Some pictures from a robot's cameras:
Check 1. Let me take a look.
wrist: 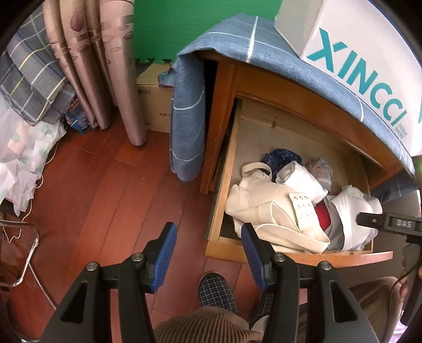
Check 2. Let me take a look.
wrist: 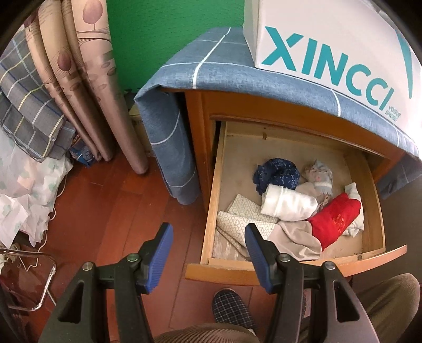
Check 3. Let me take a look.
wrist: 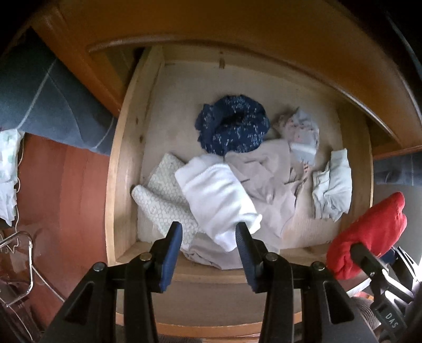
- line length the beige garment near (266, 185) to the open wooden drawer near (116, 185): 17.4 cm.
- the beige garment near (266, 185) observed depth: 20.1 cm.
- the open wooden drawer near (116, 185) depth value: 13.2 cm.
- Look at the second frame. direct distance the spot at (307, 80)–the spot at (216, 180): 18.2 cm.
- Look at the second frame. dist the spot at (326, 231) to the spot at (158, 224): 50.8 cm.
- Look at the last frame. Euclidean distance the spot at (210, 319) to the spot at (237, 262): 7.4 cm.
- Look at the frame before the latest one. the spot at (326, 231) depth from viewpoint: 21.0 cm.
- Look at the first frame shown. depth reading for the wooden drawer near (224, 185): 21.9 cm.
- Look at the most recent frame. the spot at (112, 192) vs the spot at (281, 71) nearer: The spot at (112, 192).
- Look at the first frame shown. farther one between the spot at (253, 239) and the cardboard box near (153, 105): The cardboard box near (153, 105).
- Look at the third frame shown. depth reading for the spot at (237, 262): 15.4 cm.
